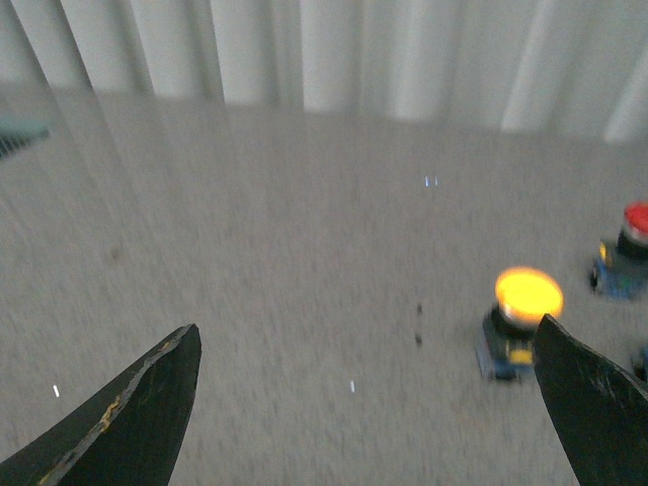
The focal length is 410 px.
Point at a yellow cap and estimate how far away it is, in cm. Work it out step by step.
Location: (528, 294)
Endpoints: (496, 296), (562, 296)
Size in the image = 562 - 496 = 66 px
Physical size ≈ 3.8 cm
Distance = focal length · physical size / size in the image = 410 · 3.8 / 66 = 23.6 cm
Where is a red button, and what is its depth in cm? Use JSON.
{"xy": [635, 213], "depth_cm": 30.3}
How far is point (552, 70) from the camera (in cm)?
55.2
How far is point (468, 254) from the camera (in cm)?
38.5
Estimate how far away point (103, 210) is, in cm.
46.1
